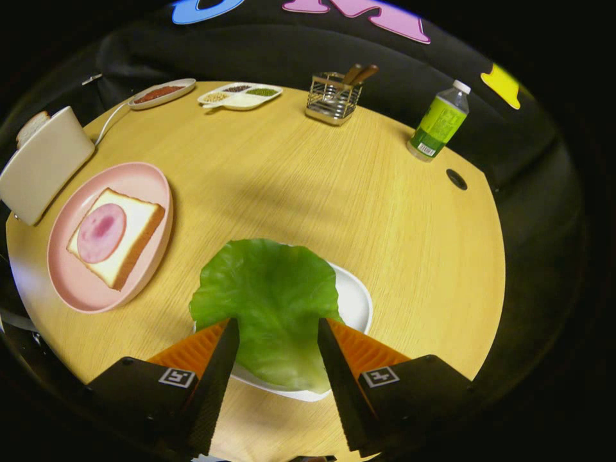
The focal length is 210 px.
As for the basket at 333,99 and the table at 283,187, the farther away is the basket.
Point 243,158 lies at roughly 10.6 inches from the camera.
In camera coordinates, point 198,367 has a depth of 2.7 inches.
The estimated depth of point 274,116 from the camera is 13.4 inches.
